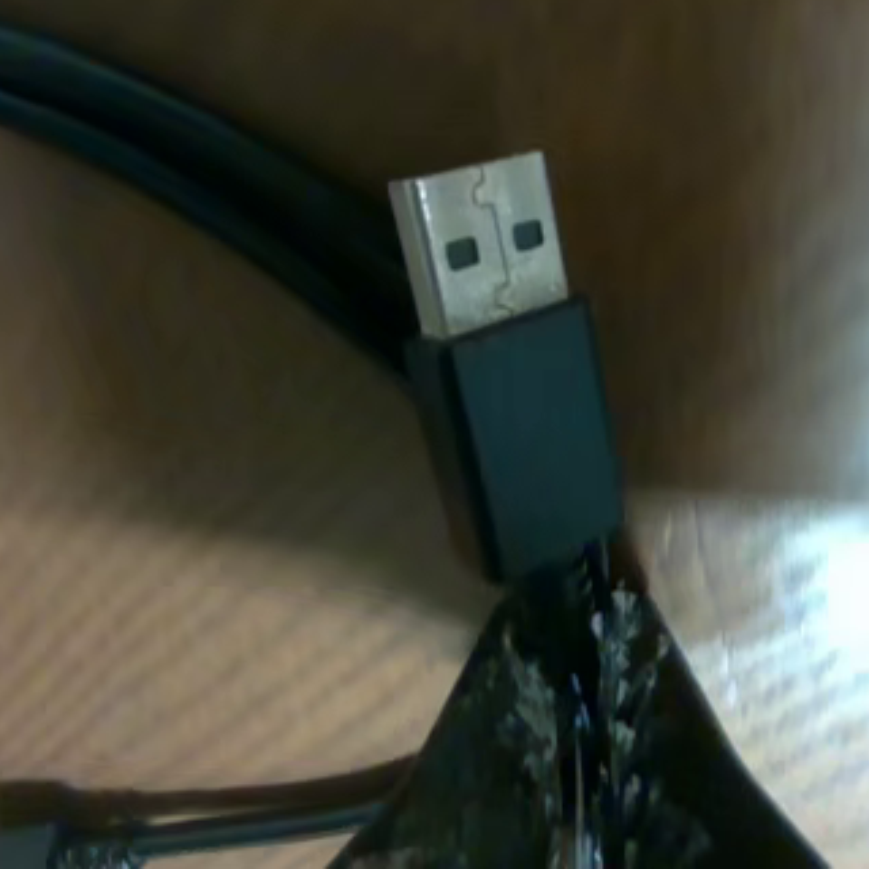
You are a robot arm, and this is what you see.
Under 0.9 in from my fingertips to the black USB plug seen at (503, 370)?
no

